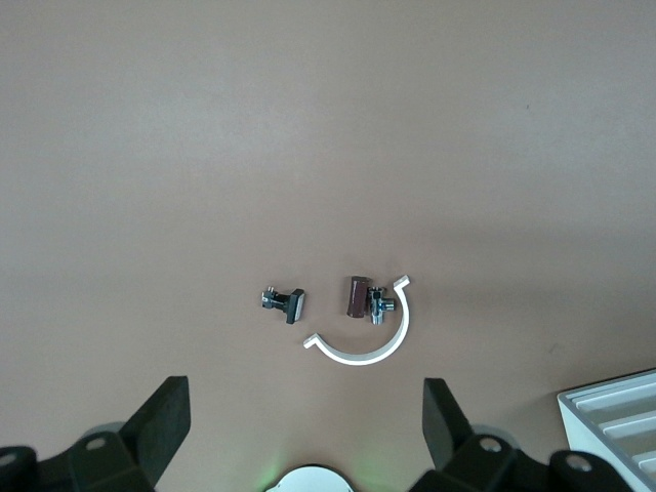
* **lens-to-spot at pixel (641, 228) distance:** 60 cm
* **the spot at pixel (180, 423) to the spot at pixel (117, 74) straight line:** 62 cm
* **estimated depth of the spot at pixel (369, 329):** 65 cm
